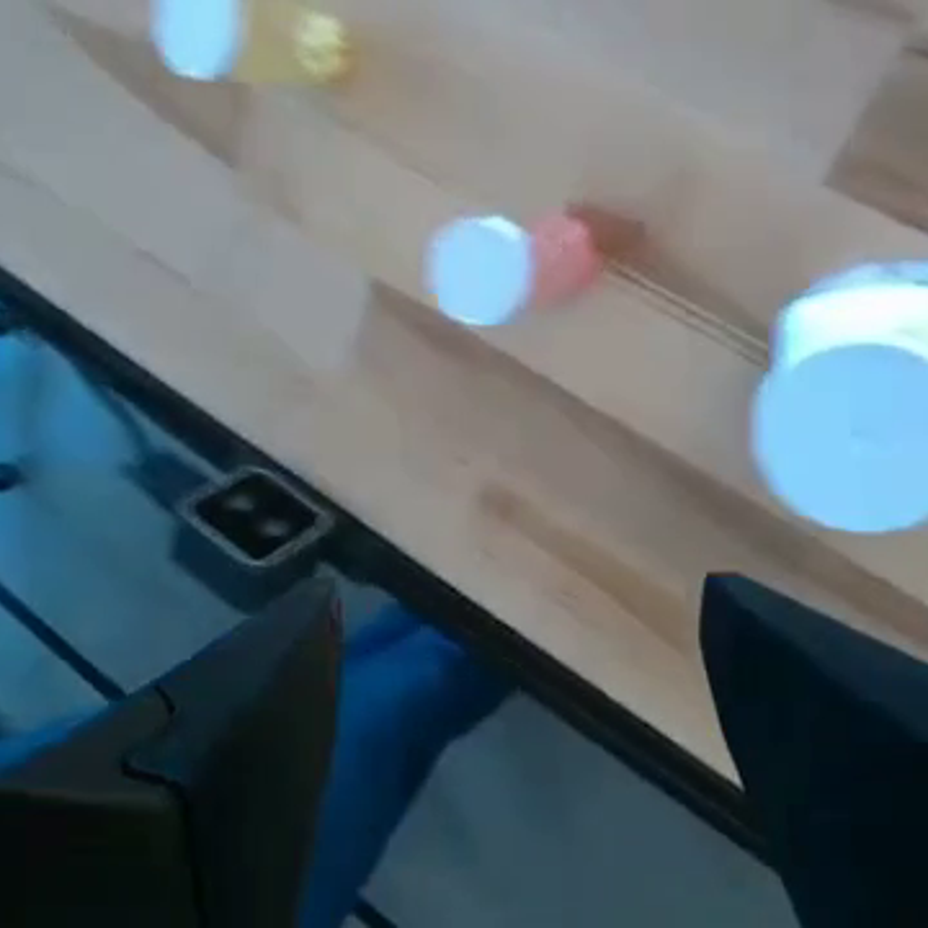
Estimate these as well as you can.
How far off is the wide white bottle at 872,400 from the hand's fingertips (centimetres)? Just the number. 8.8
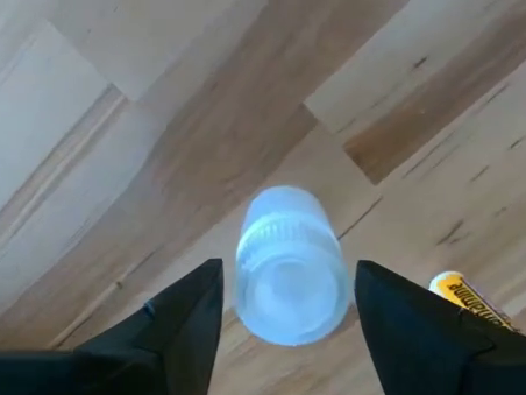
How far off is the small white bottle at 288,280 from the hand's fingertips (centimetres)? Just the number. 0.9
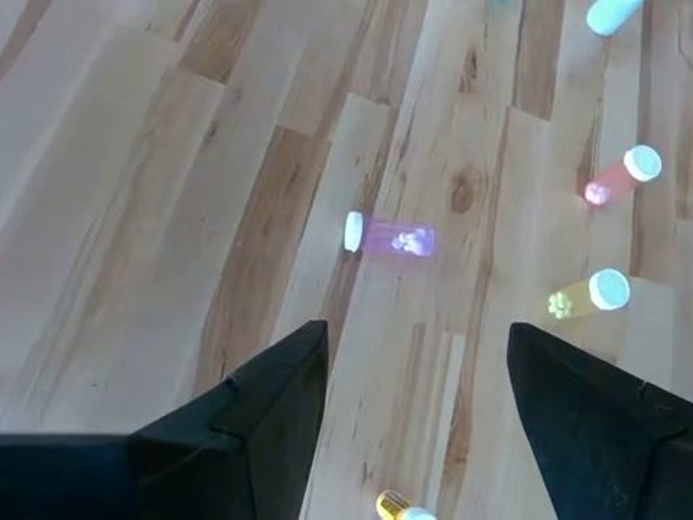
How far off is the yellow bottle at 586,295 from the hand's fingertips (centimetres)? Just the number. 24.2
